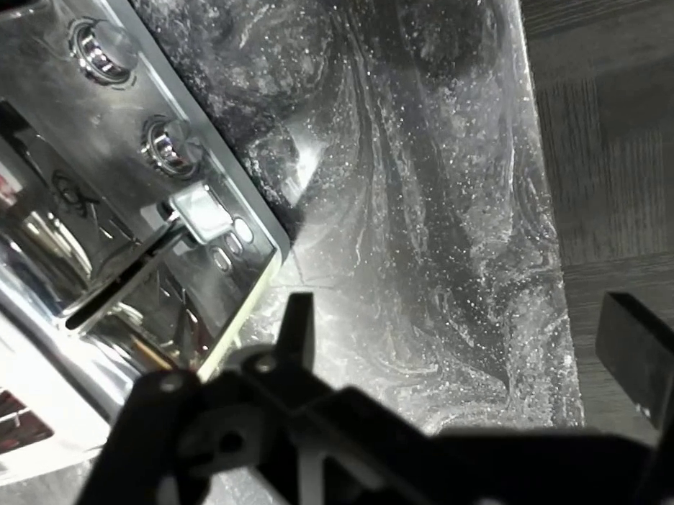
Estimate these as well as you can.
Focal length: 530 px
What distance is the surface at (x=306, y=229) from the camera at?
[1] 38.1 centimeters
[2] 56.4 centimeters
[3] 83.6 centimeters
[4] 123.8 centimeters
1

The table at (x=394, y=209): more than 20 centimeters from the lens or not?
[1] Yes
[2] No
1

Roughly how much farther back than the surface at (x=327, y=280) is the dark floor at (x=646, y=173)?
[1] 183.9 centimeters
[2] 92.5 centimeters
2

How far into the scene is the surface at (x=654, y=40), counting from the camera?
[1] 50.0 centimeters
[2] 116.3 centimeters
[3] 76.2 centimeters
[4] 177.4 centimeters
2

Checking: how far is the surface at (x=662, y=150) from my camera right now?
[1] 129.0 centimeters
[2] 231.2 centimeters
1

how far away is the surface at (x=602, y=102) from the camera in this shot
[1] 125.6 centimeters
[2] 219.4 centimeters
1

